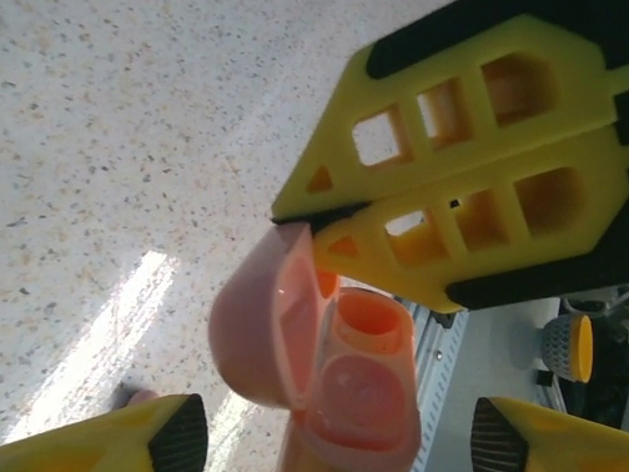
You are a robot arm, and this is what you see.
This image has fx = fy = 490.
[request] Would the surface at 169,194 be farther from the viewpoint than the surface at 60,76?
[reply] Yes
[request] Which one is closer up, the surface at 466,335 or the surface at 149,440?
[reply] The nearer one is the surface at 149,440.
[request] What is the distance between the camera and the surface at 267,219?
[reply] Approximately 0.294 metres.
